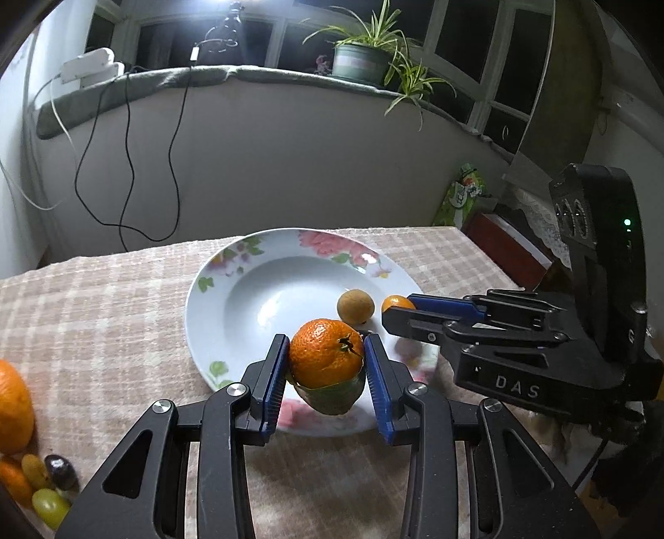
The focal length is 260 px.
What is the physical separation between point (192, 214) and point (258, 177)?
0.533ft

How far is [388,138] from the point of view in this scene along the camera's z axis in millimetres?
548

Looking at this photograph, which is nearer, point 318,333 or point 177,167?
point 318,333

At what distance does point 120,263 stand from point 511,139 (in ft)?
7.75

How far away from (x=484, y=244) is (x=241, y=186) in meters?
0.74

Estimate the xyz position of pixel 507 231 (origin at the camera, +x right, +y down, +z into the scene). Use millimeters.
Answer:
(585, -144, 668)

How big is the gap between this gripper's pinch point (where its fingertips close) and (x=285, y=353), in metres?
0.03

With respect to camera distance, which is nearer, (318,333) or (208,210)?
(318,333)

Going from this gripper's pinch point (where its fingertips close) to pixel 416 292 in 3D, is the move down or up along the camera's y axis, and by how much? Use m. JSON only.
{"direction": "up", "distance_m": 0.021}

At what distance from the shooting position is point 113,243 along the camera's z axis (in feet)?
1.28

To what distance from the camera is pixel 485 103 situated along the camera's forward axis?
1331 millimetres

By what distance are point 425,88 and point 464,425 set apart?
20.77 inches

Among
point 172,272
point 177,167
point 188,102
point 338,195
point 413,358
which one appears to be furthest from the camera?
point 338,195

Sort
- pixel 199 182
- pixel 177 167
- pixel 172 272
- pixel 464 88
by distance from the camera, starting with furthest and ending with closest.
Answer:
pixel 464 88 → pixel 199 182 → pixel 177 167 → pixel 172 272

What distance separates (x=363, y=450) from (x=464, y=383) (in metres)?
0.08

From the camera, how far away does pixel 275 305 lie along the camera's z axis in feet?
0.64

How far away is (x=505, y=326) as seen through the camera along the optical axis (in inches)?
5.32

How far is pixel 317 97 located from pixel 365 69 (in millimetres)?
161

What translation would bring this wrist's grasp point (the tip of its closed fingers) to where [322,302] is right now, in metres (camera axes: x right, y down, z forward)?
(-0.004, -0.013, 0.077)

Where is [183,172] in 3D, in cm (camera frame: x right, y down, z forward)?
(-27.6, -19.9, 40.3)

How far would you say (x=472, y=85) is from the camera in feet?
3.97

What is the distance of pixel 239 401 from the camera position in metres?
0.07

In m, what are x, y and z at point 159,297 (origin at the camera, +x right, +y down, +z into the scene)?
(-0.138, 0.018, 0.177)

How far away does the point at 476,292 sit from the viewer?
10.85 inches

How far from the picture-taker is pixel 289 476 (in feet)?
0.36

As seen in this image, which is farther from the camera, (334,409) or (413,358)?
(413,358)

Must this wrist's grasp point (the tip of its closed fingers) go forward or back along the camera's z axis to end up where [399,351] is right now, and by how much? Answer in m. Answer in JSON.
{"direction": "forward", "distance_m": 0.038}
